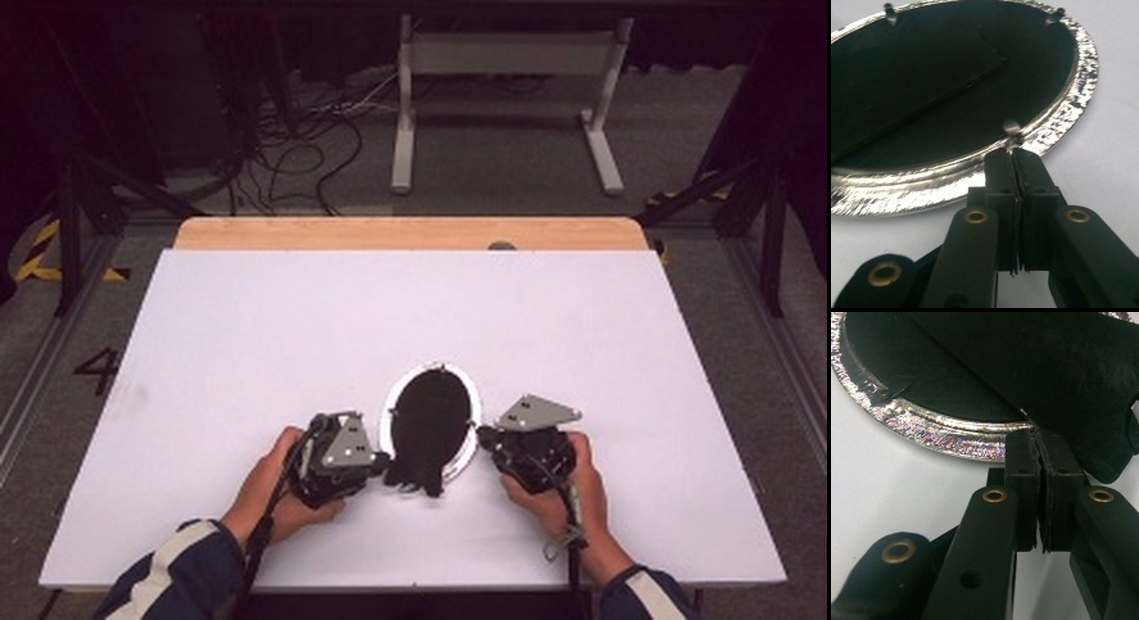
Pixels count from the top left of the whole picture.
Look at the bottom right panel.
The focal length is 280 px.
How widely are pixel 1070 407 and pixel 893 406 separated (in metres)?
0.073

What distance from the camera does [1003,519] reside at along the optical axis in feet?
0.211

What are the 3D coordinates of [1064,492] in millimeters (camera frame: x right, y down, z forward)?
(22, 7, 76)

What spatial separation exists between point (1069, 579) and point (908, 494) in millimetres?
71

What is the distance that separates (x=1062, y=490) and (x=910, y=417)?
7.1 centimetres

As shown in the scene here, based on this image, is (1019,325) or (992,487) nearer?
(992,487)

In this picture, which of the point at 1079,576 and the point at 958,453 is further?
the point at 958,453

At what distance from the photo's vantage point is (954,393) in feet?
0.387

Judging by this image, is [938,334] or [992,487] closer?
[992,487]

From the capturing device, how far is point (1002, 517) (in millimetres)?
65

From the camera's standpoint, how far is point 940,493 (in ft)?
0.383

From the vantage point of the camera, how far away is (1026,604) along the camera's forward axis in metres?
0.093

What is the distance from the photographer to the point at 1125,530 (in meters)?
0.058

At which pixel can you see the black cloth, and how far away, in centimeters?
(1076,370), 10.4 centimeters

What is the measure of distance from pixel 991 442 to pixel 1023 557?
4.4 cm

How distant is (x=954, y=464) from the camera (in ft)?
0.386

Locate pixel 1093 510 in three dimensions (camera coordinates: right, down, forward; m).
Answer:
(0.026, 0.011, 0.065)

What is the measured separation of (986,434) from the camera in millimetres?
106
